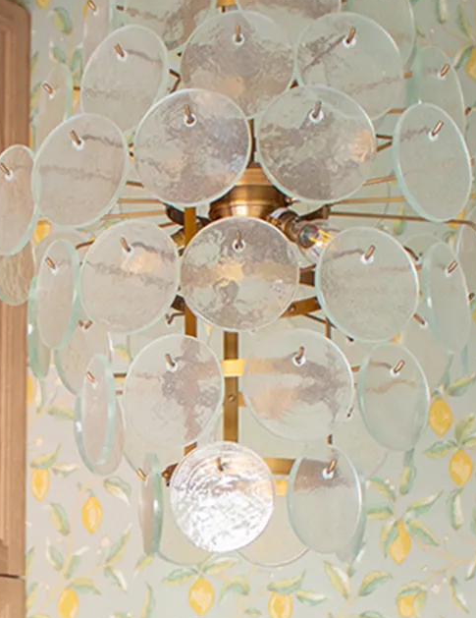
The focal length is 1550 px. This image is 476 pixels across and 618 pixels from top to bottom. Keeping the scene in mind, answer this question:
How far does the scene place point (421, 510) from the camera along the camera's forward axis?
2713 millimetres

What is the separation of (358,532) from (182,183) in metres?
0.35

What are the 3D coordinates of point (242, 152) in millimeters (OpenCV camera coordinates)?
(3, -126, 1294)

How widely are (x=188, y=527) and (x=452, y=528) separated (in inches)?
57.0

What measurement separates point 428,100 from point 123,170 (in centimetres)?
32

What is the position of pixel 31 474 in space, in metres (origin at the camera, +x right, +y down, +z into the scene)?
(-0.37, 0.30, 2.79)

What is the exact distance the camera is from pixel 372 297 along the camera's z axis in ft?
4.31

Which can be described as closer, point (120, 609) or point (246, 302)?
point (246, 302)

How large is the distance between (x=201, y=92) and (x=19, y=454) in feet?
5.23

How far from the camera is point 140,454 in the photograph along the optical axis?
1.38 m

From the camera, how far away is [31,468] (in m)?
2.80

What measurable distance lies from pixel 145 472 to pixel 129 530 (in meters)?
1.31

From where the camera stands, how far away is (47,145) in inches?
52.5

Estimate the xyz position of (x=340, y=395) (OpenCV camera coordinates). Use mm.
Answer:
(87, 74, 1328)

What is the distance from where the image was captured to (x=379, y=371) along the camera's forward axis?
52.9 inches

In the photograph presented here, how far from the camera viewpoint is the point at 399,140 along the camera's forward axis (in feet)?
4.42

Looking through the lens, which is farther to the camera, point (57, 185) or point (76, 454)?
point (76, 454)

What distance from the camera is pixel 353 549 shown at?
54.8 inches

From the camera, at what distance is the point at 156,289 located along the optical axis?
4.29ft

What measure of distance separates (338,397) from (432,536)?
1438 mm

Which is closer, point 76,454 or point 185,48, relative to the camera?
point 185,48
